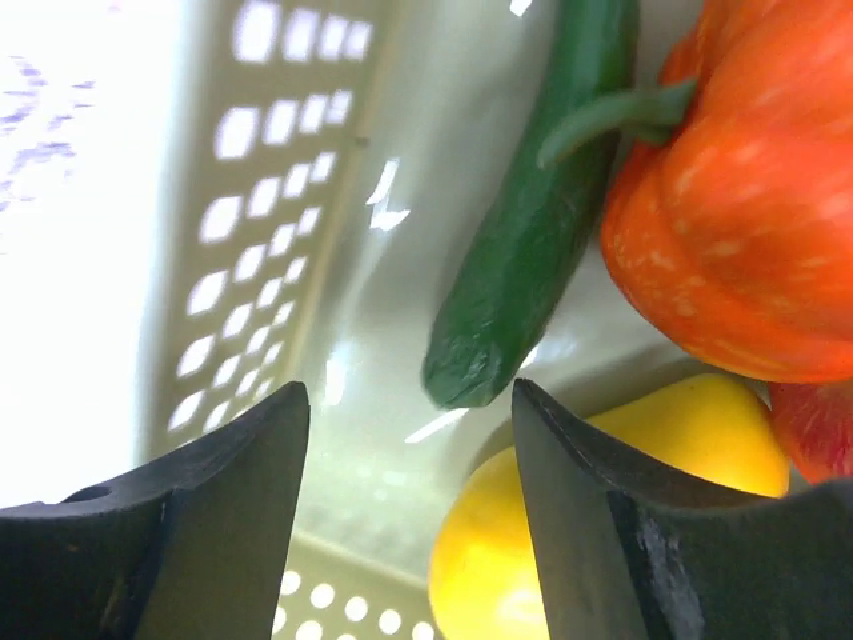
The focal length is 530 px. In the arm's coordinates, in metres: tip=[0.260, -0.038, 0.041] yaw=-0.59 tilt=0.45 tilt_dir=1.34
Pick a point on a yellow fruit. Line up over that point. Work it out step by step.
Yellow fruit: pixel (703, 426)
Going straight down, the gripper lands at: (423, 351)
Error right in the picture: about 0.077 m
Error up in the picture: about 0.001 m
Picture right, in the arm's axes = (cos(yaw), sin(yaw)) = (cos(-0.59), sin(-0.59)) = (0.831, -0.556)
Picture up, in the arm's axes = (-sin(yaw), cos(yaw)) = (0.556, 0.831)
Move = error right * picture right + error up * picture up = 0.077 * (0.831, -0.556) + 0.001 * (0.556, 0.831) = (0.065, -0.042) m
Target = tip + move = (0.260, -0.038) + (0.065, -0.042) = (0.325, -0.080) m
Distance to move = sqrt(0.065^2 + (-0.042)^2) = 0.077 m
Lined up before the move (within 0.02 m)? 0.077 >= 0.02, so no
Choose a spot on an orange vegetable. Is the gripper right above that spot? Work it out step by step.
Orange vegetable: pixel (727, 232)
Going straight down, the gripper lands at: (423, 351)
Error right in the picture: about 0.060 m
Error up in the picture: about 0.059 m
Picture right, in the arm's axes = (cos(yaw), sin(yaw)) = (cos(-0.59), sin(-0.59)) = (0.831, -0.556)
Picture up, in the arm's axes = (-sin(yaw), cos(yaw)) = (0.556, 0.831)
Move = error right * picture right + error up * picture up = 0.060 * (0.831, -0.556) + 0.059 * (0.556, 0.831) = (0.083, 0.016) m
Target = tip + move = (0.260, -0.038) + (0.083, 0.016) = (0.343, -0.022) m
Distance to move = sqrt(0.083^2 + 0.016^2) = 0.085 m
Lined up (within 0.02 m)? 0.085 >= 0.02, so no
